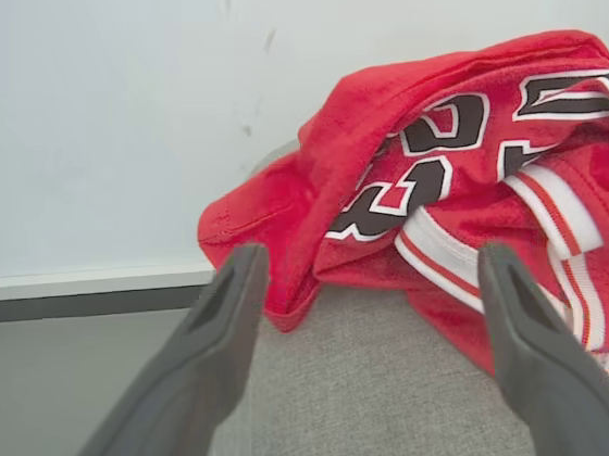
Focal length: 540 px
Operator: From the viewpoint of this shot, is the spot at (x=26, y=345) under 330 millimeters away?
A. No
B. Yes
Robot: A. No
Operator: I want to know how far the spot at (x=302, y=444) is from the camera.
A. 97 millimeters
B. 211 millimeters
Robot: B. 211 millimeters
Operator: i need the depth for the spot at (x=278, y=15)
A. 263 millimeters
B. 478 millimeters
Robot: B. 478 millimeters
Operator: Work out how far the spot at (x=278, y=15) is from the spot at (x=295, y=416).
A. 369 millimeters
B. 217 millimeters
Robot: A. 369 millimeters
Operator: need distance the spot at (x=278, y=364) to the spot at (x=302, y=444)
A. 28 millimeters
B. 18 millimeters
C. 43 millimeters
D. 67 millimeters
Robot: C. 43 millimeters
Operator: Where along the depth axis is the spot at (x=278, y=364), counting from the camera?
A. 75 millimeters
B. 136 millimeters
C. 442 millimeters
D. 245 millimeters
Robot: D. 245 millimeters
